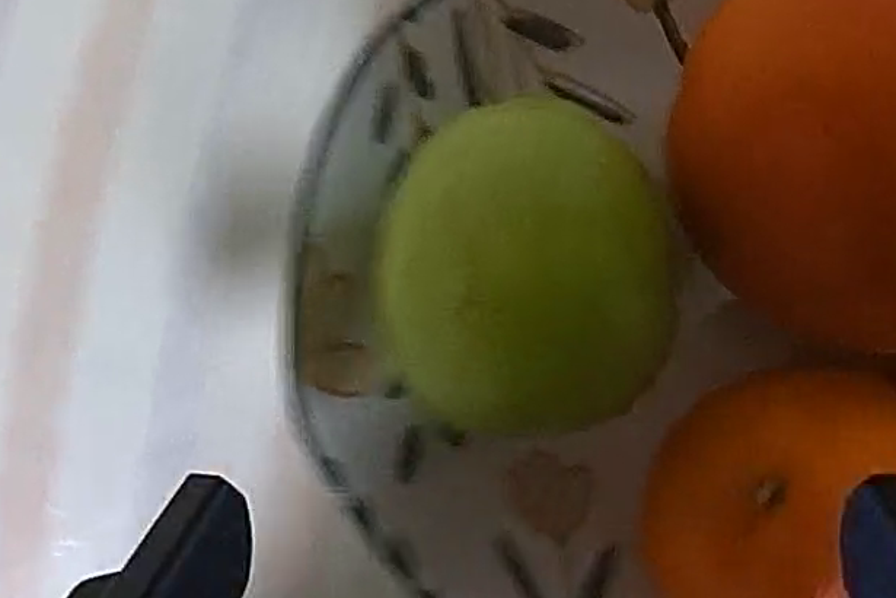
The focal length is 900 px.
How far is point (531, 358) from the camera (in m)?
0.141
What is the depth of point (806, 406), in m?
0.156
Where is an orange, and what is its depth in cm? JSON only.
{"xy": [870, 161], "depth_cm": 13.8}
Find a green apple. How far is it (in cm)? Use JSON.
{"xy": [522, 258], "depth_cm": 13.9}
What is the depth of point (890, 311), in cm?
15.1
